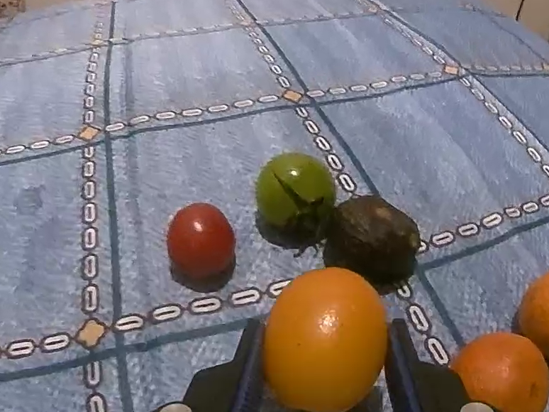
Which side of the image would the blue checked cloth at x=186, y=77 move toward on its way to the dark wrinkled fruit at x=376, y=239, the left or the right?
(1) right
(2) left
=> (1)
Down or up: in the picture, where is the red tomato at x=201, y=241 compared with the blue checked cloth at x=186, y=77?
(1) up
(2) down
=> (2)
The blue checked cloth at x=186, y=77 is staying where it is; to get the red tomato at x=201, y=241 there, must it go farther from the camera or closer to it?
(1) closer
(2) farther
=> (2)
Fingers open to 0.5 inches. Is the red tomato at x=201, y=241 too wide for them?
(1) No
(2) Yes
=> (2)
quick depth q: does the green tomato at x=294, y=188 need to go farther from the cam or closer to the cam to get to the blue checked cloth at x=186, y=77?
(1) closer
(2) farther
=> (2)
